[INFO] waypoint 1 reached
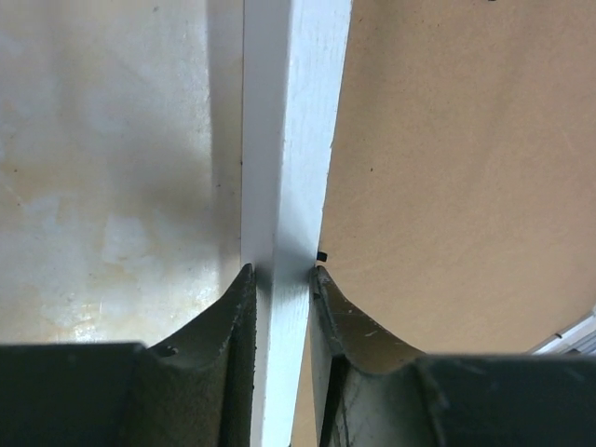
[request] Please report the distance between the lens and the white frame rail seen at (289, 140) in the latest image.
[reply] About 11 cm.
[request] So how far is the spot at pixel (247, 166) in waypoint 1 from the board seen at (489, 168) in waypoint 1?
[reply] About 15 cm.
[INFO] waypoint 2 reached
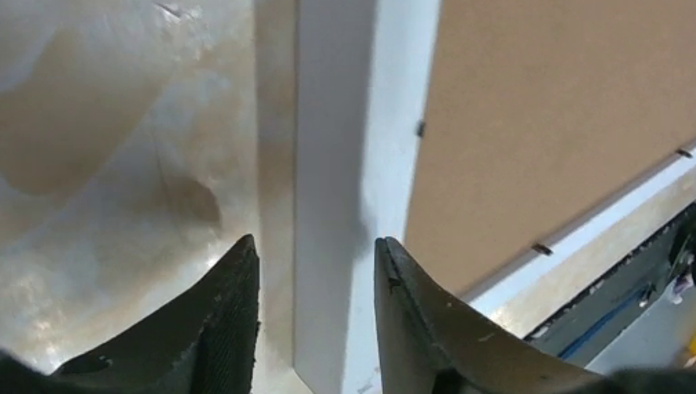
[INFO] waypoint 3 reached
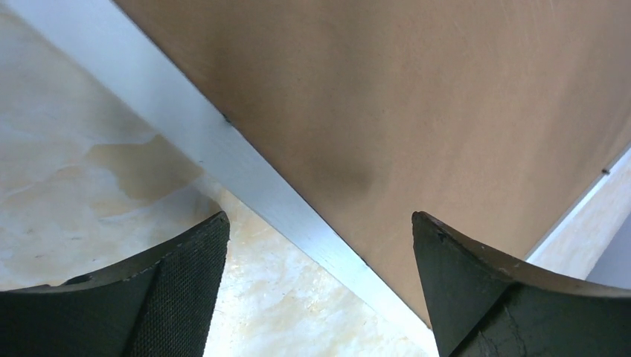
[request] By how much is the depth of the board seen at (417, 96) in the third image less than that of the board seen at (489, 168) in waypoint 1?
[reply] 5 cm.
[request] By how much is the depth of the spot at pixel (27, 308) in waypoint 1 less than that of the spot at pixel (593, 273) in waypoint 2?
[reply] 28 cm.
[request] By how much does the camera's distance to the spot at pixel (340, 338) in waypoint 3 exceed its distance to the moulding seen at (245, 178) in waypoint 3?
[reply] About 11 cm.
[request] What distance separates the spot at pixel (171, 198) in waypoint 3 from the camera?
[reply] About 13 cm.
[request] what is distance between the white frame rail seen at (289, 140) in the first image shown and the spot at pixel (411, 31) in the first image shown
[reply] About 7 cm.
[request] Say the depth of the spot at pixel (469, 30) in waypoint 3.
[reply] About 17 cm.
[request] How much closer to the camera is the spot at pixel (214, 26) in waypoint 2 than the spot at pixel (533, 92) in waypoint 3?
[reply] 10 cm.
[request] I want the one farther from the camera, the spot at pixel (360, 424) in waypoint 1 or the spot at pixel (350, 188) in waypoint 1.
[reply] The spot at pixel (350, 188) in waypoint 1.
